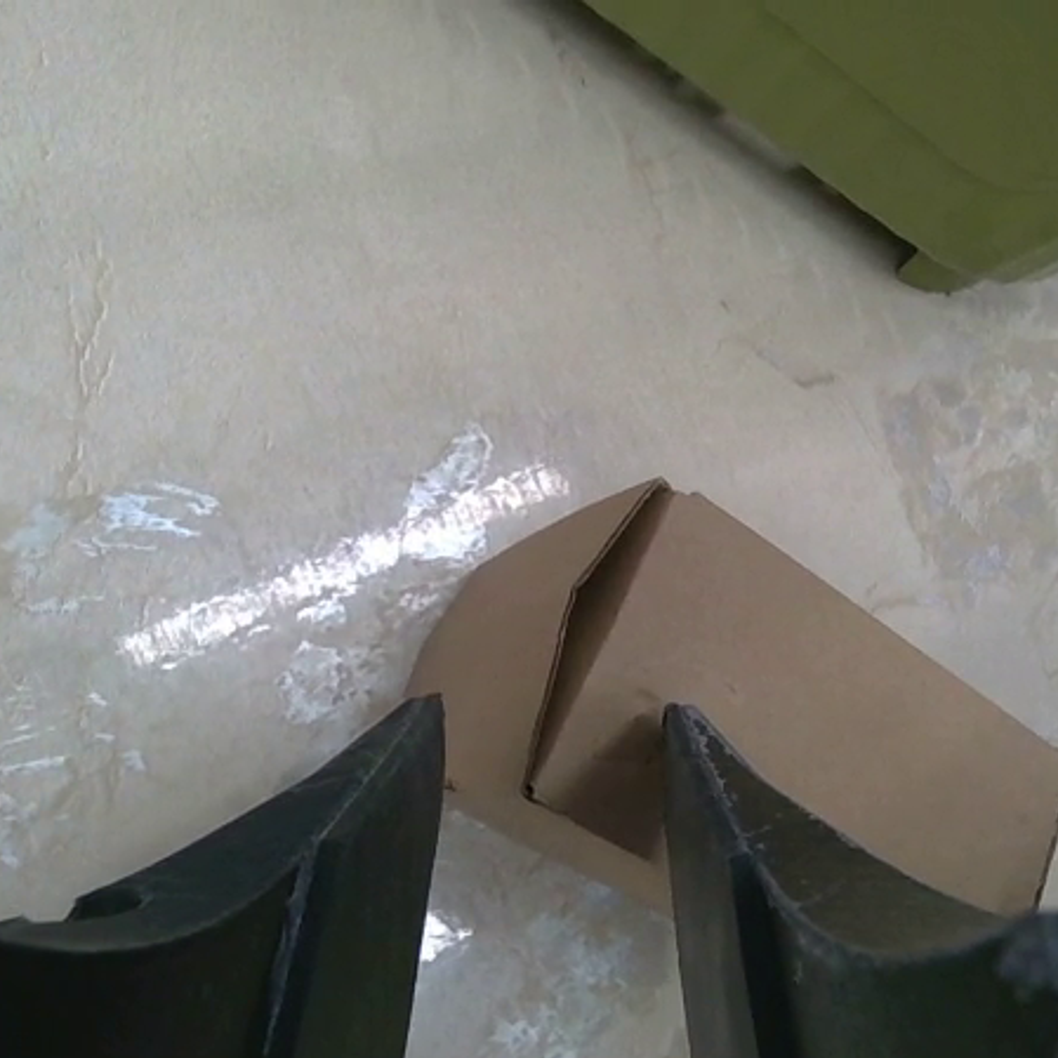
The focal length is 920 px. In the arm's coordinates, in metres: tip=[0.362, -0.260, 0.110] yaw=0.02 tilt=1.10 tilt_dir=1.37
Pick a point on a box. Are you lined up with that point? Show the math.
Box: pixel (646, 602)
Where the gripper would land, going straight down: (551, 724)
Error right in the image: about 0.015 m
Error up in the image: about 0.021 m
Image right, in the arm's axes = (cos(yaw), sin(yaw)) = (cos(0.02), sin(0.02)) = (1.000, 0.020)
Image up, in the arm's axes = (-sin(yaw), cos(yaw)) = (-0.020, 1.000)
Move = error right * image right + error up * image up = 0.015 * (1.000, 0.020) + 0.021 * (-0.020, 1.000) = (0.015, 0.021) m
New position = tip + move = (0.362, -0.260) + (0.015, 0.021) = (0.377, -0.239) m
Distance to move = sqrt(0.015^2 + 0.021^2) = 0.026 m
Lined up (within 0.02 m)? 0.026 >= 0.02, so no
